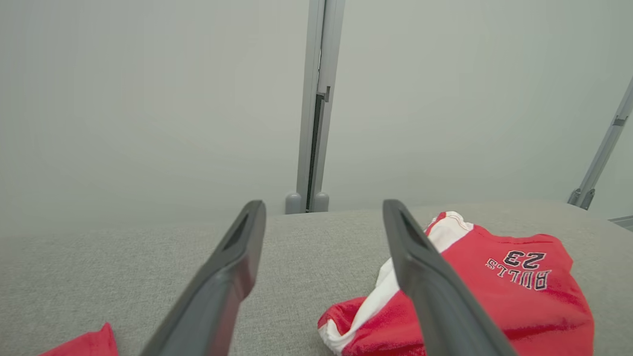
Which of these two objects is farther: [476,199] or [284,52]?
[476,199]

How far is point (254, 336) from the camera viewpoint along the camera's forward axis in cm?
22.4

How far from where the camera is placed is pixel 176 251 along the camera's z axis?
32.0cm

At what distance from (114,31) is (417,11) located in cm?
58.1

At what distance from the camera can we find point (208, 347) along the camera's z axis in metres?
0.061

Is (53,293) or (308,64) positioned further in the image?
(308,64)

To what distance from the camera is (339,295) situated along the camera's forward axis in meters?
0.269

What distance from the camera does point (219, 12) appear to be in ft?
1.775

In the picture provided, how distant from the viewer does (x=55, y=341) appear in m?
0.208

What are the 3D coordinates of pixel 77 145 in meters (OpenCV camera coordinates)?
(-0.454, -0.062, 0.570)

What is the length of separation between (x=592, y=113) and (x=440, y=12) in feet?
2.218

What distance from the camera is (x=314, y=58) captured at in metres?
0.619

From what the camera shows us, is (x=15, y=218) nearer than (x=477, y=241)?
No

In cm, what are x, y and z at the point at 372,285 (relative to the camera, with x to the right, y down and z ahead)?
(5.5, 10.6, 28.4)

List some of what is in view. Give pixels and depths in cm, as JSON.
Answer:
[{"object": "garment", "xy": [517, 295], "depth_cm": 23.6}]

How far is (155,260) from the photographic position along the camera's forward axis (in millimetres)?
302

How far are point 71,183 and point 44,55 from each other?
9.41 inches

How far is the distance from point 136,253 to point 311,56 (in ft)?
1.587
